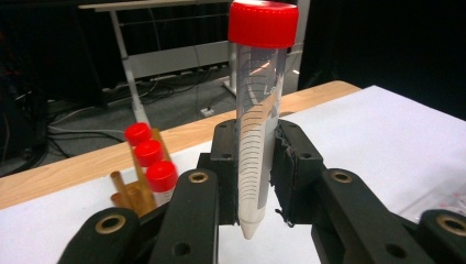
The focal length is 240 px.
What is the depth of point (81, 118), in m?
1.642
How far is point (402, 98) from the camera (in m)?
0.517
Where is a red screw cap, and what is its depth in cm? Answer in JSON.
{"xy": [263, 24], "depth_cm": 6.2}
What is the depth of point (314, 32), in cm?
137.0
